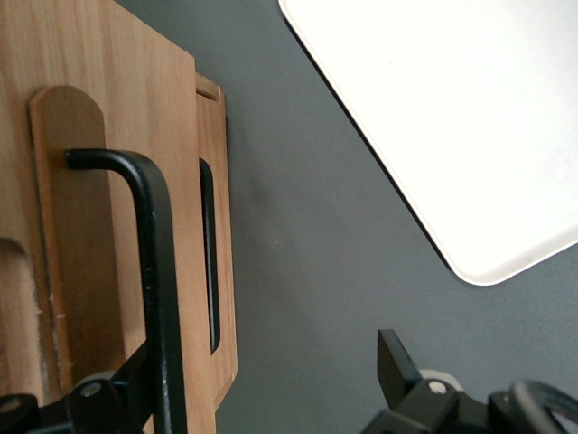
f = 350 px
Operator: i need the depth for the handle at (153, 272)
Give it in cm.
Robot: 12.1 cm
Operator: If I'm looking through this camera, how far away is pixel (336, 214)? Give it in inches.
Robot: 15.1 in
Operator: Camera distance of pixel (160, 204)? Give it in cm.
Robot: 12.7 cm
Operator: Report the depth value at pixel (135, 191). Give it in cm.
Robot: 12.4 cm
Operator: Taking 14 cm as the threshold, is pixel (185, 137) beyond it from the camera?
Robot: Yep
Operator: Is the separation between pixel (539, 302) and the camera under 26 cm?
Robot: Nope
